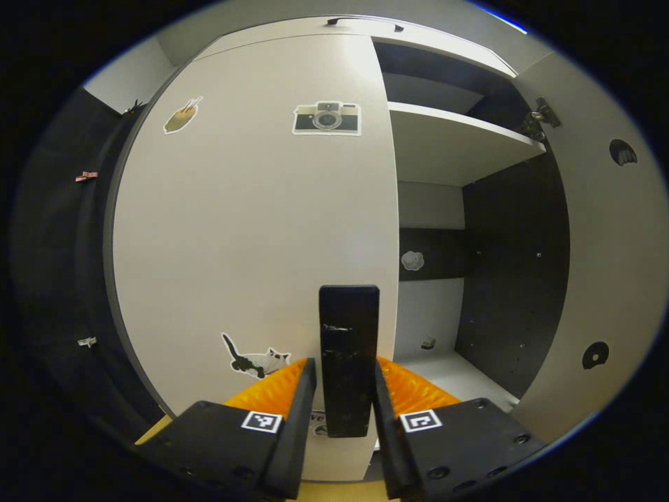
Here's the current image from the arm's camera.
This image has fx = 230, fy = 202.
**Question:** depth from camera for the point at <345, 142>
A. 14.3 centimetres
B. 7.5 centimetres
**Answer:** A. 14.3 centimetres

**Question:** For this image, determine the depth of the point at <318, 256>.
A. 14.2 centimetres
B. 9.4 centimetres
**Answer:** A. 14.2 centimetres

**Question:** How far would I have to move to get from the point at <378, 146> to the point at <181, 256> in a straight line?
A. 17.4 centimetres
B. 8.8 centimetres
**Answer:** A. 17.4 centimetres

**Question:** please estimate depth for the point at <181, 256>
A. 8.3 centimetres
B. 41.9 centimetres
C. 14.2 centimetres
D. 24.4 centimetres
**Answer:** C. 14.2 centimetres

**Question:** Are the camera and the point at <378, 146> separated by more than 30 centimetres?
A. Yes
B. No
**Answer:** B. No

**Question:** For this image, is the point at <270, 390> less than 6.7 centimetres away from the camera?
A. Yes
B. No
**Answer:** B. No

